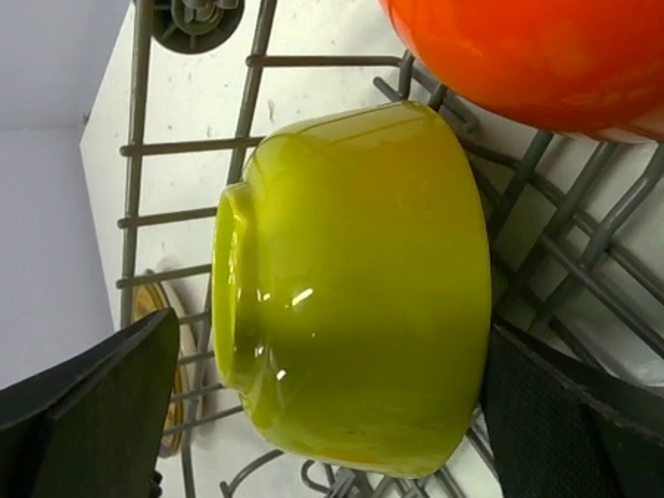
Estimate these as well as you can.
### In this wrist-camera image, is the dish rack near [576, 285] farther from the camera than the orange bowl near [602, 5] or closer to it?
Farther

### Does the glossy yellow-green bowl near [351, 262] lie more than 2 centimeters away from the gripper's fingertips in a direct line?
Yes

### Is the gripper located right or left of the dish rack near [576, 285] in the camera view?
Left

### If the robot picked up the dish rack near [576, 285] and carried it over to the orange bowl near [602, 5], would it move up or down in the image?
Up

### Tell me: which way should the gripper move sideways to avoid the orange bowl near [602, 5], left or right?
Left

